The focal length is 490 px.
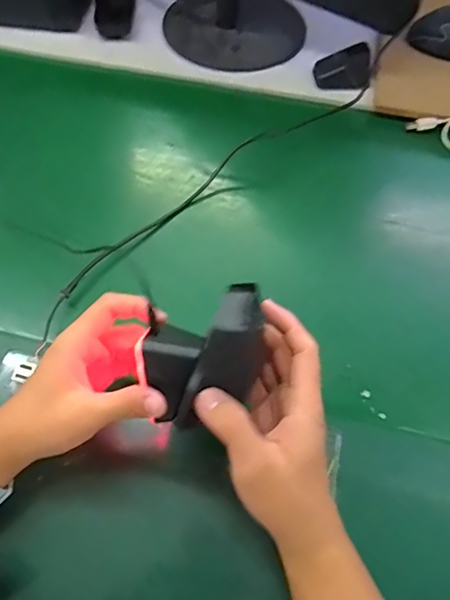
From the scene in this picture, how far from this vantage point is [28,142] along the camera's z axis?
2.016 ft

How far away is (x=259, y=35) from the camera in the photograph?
2.186ft

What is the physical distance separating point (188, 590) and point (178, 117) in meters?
0.523

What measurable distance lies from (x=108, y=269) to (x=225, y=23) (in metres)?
0.387

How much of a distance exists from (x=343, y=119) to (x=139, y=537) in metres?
0.519

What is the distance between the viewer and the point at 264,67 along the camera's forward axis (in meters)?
0.650

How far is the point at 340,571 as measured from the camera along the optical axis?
30.1cm

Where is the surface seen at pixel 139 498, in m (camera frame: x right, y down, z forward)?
(-0.074, 0.171, 0.403)

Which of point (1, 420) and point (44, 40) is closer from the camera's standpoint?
point (1, 420)

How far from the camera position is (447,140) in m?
0.599

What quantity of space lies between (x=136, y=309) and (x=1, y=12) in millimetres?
643

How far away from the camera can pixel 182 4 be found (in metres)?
0.712

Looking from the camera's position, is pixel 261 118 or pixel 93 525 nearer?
pixel 93 525

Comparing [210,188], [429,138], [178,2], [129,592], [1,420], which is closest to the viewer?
[1,420]

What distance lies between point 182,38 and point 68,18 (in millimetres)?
211

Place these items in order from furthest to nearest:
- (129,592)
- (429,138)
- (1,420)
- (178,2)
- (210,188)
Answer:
(178,2), (429,138), (210,188), (129,592), (1,420)

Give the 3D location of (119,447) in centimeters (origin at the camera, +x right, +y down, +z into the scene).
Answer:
(-9.1, 12.8, 40.6)

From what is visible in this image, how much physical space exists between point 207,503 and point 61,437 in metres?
0.149

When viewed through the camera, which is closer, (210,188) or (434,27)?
(210,188)

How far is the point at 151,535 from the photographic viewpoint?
15.42 inches

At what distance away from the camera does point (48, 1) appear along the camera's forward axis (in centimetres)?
73.2

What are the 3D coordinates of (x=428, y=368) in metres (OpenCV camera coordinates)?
(0.226, 0.079, 0.568)

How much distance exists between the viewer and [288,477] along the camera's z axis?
0.300 metres
